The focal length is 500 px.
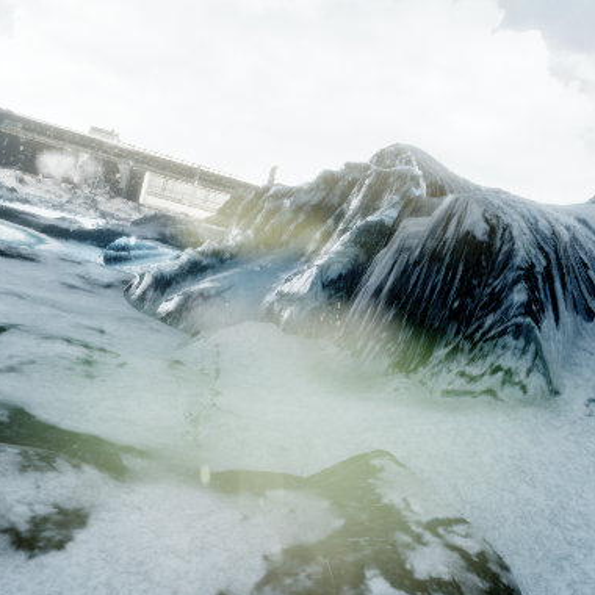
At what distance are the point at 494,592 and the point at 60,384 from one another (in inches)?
159

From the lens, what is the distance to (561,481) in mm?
3961

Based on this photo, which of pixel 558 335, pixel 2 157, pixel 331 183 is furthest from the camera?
pixel 2 157

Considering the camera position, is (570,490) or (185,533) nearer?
(185,533)

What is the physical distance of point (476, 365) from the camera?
5531mm

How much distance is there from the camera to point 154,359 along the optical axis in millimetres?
6677

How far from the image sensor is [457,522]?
349cm

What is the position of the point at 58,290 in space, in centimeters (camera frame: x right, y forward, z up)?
(-454, 927, 15)

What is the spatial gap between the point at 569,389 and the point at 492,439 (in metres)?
1.26

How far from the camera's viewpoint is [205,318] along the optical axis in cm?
879

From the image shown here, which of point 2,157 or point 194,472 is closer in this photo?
point 194,472

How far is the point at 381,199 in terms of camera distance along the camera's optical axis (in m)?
9.01

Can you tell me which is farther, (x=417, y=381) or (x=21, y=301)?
(x=21, y=301)

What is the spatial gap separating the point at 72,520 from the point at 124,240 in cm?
1318

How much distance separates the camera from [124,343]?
7000 mm

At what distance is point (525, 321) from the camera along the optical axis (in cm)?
542

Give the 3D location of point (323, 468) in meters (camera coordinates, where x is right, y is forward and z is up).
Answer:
(0.19, 4.10, -1.36)

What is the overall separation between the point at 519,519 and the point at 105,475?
110 inches

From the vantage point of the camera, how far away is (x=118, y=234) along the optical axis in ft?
57.2

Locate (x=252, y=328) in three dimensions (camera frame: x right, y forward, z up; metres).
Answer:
(-0.74, 8.04, -0.47)

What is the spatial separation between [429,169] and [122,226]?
64.6 feet

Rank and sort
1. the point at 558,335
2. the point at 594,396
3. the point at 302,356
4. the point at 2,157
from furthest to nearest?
1. the point at 2,157
2. the point at 302,356
3. the point at 558,335
4. the point at 594,396

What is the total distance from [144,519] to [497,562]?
2136 millimetres
